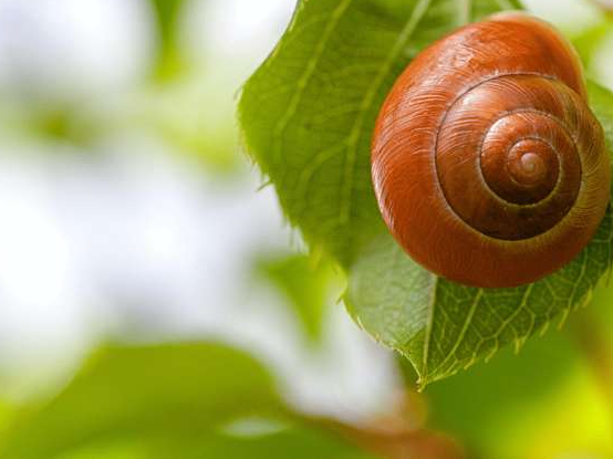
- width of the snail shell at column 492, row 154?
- 0.020 m
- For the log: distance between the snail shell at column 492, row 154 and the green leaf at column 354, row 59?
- 0.017 m
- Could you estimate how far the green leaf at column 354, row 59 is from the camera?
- 0.143 m
